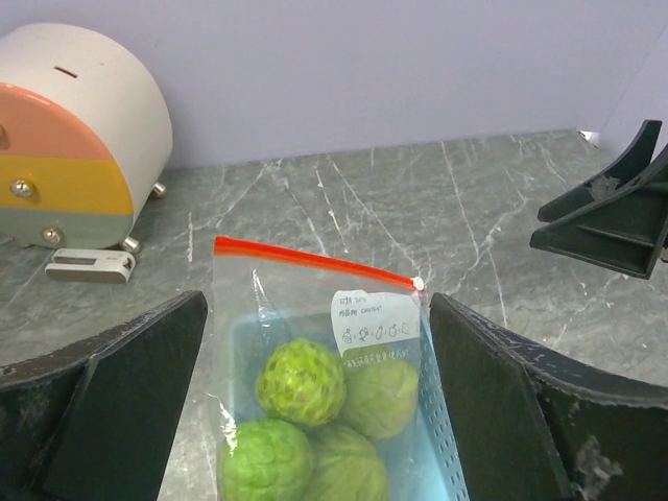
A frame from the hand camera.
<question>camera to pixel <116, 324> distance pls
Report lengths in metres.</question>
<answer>Around 0.507m.</answer>
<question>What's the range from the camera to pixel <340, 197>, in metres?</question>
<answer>Around 0.690m.</answer>
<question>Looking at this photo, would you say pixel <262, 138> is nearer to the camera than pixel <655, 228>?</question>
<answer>No.</answer>
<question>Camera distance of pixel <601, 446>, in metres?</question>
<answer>Around 0.061m.</answer>
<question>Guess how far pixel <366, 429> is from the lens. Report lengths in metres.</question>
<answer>Around 0.356m.</answer>
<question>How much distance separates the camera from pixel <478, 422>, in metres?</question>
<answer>Around 0.107m.</answer>
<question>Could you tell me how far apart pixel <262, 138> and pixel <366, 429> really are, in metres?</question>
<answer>Around 0.532m.</answer>
